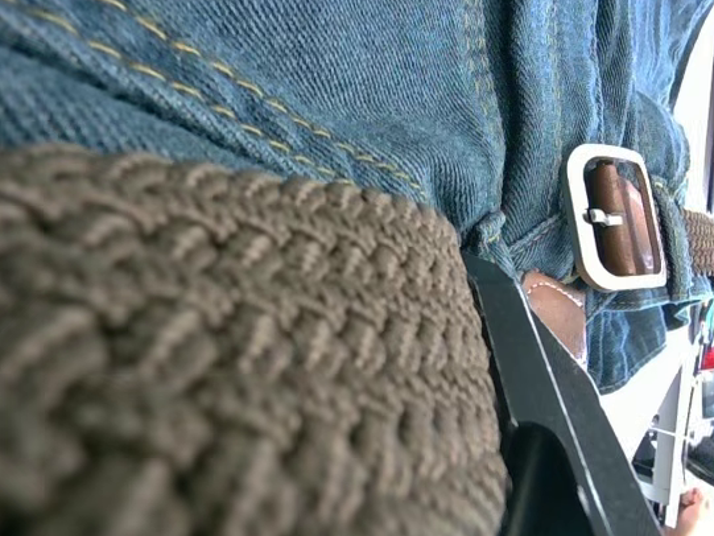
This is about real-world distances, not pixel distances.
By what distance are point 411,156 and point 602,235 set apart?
0.217 feet

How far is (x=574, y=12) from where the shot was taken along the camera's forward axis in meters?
0.124

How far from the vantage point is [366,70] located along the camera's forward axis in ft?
0.292

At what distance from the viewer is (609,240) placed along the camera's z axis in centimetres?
12.6

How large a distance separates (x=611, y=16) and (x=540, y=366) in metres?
0.127

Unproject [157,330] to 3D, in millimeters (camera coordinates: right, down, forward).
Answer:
(-16, 5, 42)

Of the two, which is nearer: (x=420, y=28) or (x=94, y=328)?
(x=94, y=328)

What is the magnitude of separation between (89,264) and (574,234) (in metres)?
0.108

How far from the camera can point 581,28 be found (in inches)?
4.99

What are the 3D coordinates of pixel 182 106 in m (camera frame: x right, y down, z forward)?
(-0.021, -0.020, 0.065)

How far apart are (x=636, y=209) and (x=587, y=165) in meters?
0.018

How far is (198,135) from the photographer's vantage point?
0.066m

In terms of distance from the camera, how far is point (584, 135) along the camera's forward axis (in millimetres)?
128

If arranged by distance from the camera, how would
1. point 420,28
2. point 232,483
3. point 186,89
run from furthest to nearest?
point 420,28 > point 186,89 > point 232,483

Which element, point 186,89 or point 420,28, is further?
point 420,28

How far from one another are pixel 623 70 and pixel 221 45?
0.127 meters

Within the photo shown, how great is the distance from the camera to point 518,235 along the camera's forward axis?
11.4cm

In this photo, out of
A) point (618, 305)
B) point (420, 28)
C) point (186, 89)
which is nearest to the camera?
point (186, 89)

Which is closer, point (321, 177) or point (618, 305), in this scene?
point (321, 177)

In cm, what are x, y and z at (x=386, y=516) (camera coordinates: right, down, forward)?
(0.2, 2.1, 4.4)

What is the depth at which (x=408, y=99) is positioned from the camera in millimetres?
95

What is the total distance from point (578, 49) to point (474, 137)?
51 millimetres

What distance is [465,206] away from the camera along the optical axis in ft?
0.316
